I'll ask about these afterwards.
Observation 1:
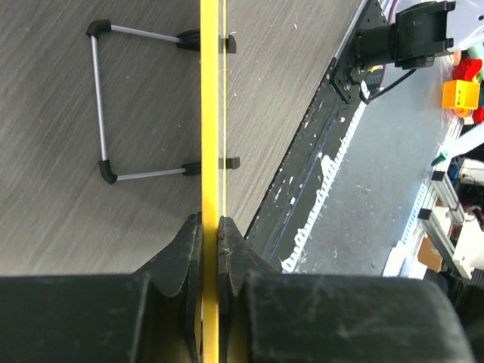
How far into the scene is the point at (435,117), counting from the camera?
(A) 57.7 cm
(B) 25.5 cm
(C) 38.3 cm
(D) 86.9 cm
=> D
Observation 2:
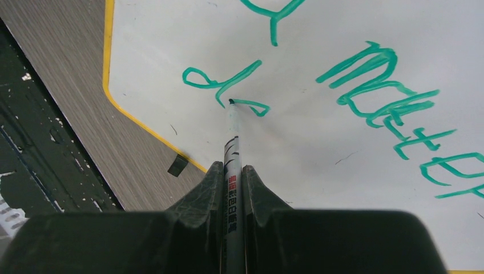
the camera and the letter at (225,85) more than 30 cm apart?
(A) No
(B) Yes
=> A
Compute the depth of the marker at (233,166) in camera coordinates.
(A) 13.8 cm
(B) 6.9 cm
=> A
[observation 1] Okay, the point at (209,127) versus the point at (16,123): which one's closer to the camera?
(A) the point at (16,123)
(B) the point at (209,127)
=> B
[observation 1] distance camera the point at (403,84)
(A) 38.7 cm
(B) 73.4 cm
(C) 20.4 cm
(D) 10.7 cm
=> B
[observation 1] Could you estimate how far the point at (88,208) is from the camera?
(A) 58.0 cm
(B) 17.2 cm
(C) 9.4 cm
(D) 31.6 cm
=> D
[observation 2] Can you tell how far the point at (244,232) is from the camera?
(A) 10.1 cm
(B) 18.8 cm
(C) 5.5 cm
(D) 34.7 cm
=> A
